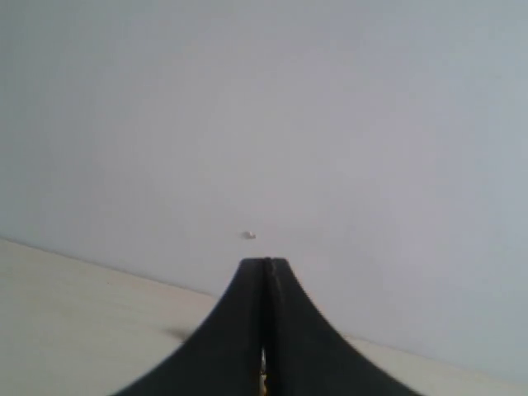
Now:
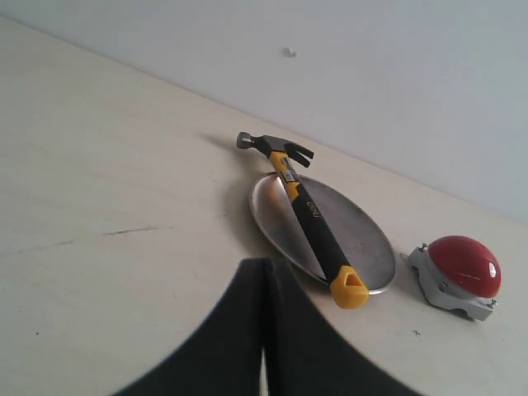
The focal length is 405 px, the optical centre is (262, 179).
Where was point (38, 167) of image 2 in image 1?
out of view
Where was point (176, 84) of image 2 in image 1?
[143, 273]
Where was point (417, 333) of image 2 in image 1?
out of view
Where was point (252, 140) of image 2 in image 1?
hidden
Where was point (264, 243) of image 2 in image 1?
out of view
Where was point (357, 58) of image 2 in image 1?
[313, 233]
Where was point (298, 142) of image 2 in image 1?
hidden
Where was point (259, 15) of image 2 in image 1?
[219, 205]
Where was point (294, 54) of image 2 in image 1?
[253, 236]
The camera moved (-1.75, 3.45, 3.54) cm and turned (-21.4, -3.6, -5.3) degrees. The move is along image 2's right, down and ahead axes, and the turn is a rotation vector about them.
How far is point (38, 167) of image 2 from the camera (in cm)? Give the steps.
Same point in image 1: out of view, so can't triangulate
Depth ≈ 39.1 cm
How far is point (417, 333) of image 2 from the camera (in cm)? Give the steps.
Same point in image 1: out of view, so can't triangulate
Depth ≈ 44.1 cm
